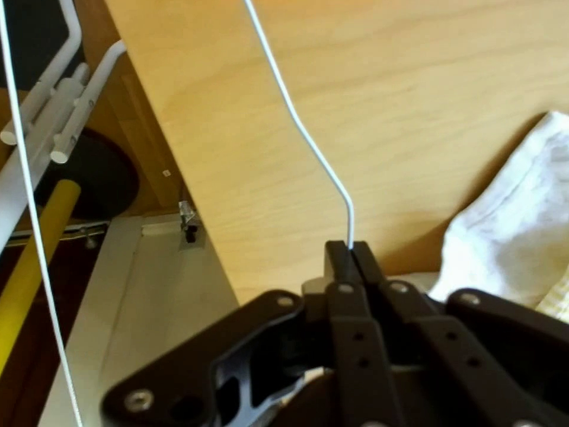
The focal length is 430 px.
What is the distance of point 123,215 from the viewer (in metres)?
1.402

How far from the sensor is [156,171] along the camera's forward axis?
1.258 metres

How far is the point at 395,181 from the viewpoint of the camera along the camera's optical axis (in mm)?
283

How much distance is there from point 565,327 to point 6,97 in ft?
4.084

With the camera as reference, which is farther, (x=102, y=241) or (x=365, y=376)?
(x=102, y=241)

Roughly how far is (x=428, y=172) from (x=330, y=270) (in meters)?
0.154

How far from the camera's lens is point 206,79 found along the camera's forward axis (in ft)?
0.732

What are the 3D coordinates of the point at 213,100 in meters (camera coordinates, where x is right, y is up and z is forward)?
(-0.038, 0.061, 0.232)

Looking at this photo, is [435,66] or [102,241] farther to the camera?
[102,241]

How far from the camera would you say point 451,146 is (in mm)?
263

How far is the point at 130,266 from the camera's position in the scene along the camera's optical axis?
128.9 centimetres

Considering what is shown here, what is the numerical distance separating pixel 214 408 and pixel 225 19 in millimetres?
174

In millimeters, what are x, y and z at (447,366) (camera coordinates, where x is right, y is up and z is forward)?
(33, -31, 88)

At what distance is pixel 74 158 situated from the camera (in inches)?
45.74

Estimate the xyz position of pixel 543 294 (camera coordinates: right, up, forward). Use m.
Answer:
(0.193, -0.061, 0.330)

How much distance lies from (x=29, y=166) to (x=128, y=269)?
33.30 inches

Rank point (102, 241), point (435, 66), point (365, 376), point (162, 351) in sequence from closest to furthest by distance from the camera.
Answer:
point (365, 376)
point (435, 66)
point (162, 351)
point (102, 241)

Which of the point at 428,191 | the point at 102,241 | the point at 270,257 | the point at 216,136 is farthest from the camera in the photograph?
the point at 102,241

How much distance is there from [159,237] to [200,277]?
226 millimetres

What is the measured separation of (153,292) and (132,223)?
284 mm

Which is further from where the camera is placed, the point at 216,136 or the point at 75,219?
the point at 75,219

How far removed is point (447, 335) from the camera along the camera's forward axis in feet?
0.323

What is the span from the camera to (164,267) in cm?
127.3
